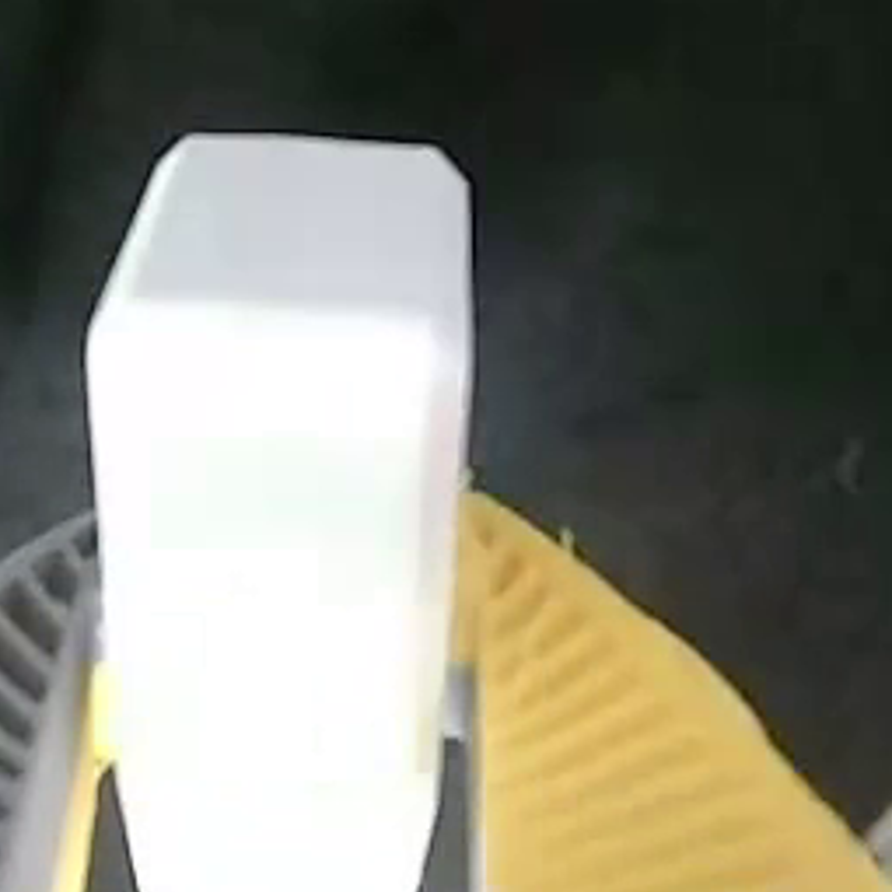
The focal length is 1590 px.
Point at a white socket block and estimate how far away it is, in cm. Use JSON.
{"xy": [285, 327], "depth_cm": 9.0}
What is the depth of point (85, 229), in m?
0.13
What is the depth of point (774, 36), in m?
0.13
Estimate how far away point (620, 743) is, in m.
0.10
